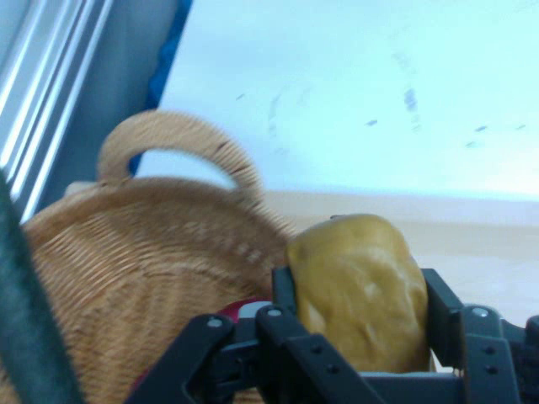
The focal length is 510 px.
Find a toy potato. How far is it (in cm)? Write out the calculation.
Location: (360, 290)
Edges: (297, 306), (426, 287)
Size in pixels = sqrt((426 - 297)^2 + (306 - 287)^2) = 130 px
Physical size ≈ 4.2 cm
Distance from the camera = focal length * physical size / size in pixels = 510 * 4.2 / 130 = 16.5 cm
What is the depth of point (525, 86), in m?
0.421
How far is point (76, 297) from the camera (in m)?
0.377
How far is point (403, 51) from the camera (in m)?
0.445
